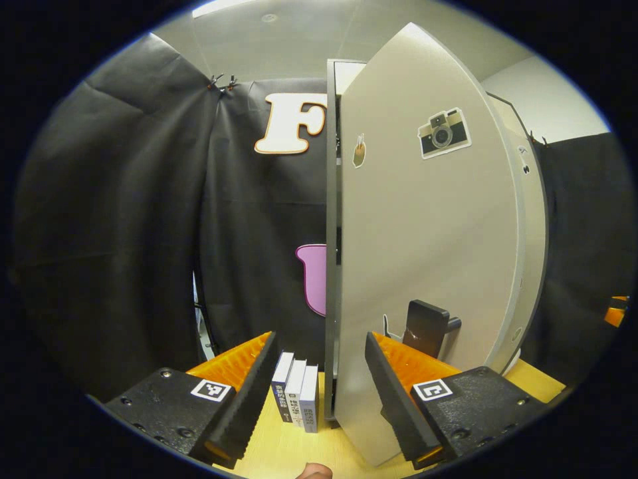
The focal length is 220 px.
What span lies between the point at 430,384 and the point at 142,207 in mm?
570

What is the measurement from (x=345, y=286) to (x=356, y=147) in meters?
0.226

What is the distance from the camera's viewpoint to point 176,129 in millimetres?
421

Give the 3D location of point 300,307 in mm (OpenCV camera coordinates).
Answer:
(-61, 255, 672)

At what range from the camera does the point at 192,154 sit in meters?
0.509

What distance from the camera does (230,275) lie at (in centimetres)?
63.5

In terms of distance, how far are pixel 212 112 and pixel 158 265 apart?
2.021 ft

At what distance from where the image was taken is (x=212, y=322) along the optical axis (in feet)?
1.991

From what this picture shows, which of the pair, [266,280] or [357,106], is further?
[266,280]

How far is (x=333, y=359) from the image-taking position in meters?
0.322

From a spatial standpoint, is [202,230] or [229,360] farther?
[202,230]

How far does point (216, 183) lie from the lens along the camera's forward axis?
60.6 cm

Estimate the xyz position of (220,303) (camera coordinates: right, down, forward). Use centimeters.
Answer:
(-32.3, 23.7, 61.6)

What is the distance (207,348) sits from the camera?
24.40 inches

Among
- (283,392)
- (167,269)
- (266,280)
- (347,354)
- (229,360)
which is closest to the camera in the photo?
(229,360)

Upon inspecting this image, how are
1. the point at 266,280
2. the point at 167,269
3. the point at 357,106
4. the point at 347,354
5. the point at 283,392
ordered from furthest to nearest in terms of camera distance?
the point at 266,280 > the point at 167,269 > the point at 283,392 > the point at 347,354 > the point at 357,106

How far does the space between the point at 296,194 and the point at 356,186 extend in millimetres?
395

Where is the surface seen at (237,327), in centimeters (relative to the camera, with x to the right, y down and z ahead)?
(-28.5, 34.6, 64.3)

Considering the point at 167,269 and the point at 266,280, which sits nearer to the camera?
the point at 167,269

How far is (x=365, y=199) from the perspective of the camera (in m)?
0.252

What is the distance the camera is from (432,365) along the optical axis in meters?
0.084

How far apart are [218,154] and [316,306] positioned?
66.3cm

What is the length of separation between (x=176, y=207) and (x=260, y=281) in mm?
371
